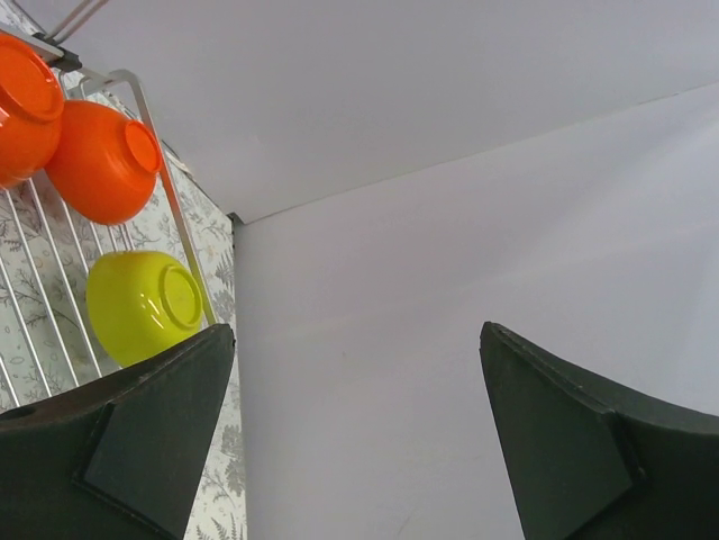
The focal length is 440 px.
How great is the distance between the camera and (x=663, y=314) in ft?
1.94

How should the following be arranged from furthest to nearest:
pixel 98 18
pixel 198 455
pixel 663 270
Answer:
pixel 663 270 → pixel 98 18 → pixel 198 455

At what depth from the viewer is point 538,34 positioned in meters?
0.58

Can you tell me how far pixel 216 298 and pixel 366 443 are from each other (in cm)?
30.2

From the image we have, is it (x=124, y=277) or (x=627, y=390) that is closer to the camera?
(x=627, y=390)

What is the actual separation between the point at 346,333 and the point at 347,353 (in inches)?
1.30

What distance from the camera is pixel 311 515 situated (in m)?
0.60

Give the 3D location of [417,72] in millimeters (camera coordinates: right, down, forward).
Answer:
(80, -280, 609)

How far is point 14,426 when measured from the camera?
61 mm

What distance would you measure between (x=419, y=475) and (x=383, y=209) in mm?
429

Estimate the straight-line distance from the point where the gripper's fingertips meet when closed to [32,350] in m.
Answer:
0.32

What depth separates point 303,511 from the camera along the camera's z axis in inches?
23.75

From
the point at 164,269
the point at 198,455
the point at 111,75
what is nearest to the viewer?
the point at 198,455

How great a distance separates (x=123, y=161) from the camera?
14.27 inches

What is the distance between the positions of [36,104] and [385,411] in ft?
1.73

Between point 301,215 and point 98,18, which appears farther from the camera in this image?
point 301,215

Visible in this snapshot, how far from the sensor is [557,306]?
2.084 feet

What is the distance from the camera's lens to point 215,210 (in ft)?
2.39

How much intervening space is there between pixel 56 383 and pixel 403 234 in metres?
0.53

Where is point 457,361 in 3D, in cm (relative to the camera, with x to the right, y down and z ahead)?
(14.2, 12.5, 63.9)

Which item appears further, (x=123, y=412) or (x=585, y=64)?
(x=585, y=64)

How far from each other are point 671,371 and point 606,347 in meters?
0.08

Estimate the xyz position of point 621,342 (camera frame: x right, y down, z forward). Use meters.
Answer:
(0.354, 0.091, 0.591)

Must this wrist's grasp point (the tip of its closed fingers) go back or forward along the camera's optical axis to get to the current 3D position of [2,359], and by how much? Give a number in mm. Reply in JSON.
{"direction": "forward", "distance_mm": 167}

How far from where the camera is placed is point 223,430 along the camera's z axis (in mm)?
574

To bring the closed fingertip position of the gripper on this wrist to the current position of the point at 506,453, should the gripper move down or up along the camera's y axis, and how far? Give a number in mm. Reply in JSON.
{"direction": "down", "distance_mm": 31}

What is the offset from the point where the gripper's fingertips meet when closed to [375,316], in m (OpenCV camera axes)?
(0.026, 0.046, 0.549)
